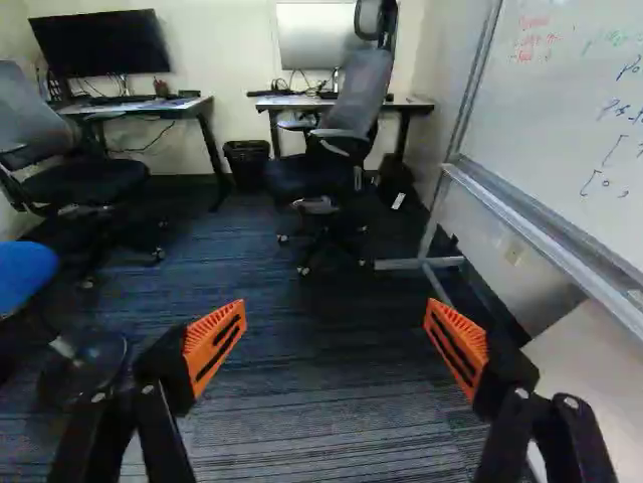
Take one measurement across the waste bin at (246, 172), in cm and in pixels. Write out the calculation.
Real span ~ 43.3 cm
Edges: (246, 141), (246, 191)
Apparent span = 191 - 141 = 50 px
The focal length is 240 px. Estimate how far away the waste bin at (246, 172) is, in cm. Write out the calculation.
Depth = focal length * real span / apparent span = 240 * 43.3 / 50 = 207.8 cm
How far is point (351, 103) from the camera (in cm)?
116.0
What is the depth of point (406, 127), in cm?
210.7
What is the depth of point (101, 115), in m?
1.348
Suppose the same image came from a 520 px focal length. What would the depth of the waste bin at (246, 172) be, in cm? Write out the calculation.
Depth = focal length * real span / apparent span = 520 * 43.3 / 50 = 450.3 cm
